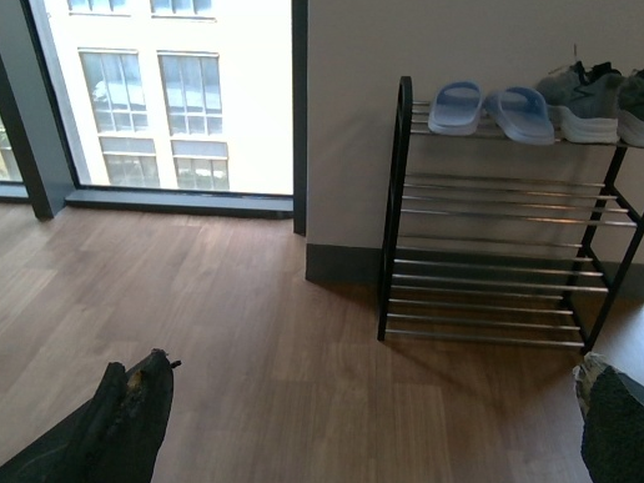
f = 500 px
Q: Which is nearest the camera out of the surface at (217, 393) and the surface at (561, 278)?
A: surface at (217, 393)
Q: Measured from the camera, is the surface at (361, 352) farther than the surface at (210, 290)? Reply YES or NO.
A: NO.
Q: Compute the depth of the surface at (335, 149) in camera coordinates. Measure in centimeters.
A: 107.7
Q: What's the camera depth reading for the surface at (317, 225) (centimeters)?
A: 119.0
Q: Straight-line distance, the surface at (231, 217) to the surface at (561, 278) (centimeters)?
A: 97.4
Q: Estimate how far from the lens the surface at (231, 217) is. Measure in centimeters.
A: 160.5
